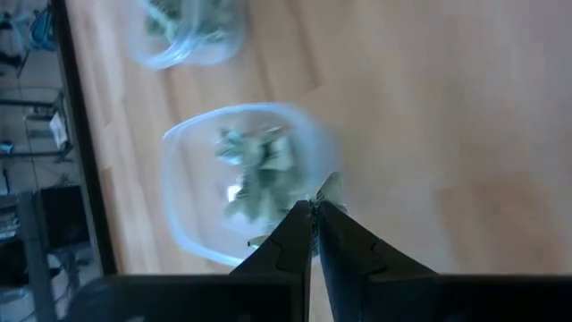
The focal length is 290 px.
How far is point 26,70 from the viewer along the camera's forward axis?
317.4 cm

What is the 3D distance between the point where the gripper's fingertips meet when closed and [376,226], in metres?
0.078

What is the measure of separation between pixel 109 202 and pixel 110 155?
71 millimetres

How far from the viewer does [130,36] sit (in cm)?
34.0

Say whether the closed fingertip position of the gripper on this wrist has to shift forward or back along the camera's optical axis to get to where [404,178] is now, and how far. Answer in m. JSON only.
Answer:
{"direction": "forward", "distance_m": 0.050}

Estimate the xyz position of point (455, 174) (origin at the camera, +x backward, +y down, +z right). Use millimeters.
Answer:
(-144, 6, 84)

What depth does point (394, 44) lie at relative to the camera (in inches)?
6.19

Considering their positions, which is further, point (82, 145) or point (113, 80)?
point (82, 145)

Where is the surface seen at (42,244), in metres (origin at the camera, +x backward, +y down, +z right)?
(-2.062, 0.582, -1.772)

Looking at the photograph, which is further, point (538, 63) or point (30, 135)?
point (30, 135)

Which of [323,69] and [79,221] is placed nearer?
[323,69]

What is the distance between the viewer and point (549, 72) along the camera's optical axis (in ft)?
0.392

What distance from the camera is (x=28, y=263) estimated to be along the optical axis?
6.784 feet

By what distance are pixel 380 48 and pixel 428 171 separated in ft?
0.239

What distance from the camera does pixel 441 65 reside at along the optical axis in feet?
0.472

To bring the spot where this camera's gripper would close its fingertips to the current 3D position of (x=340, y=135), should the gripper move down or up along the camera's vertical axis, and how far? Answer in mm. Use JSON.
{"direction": "up", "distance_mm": 37}

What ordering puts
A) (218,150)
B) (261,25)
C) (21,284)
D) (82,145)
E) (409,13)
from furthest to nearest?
(21,284)
(82,145)
(218,150)
(261,25)
(409,13)

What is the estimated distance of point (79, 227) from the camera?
7.121 feet

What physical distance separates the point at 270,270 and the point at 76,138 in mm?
494

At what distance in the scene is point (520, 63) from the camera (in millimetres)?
125

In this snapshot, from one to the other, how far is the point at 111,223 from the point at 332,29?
409 millimetres

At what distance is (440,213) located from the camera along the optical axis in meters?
0.150

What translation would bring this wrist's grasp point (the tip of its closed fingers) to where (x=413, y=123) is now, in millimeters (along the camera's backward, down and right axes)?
(-45, -40, 57)

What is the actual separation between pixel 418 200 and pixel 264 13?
166mm

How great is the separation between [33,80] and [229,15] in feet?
13.411

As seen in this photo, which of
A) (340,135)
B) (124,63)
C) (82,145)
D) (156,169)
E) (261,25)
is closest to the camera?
(340,135)

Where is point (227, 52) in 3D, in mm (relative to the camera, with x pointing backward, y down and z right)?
(-230, -89, -49)
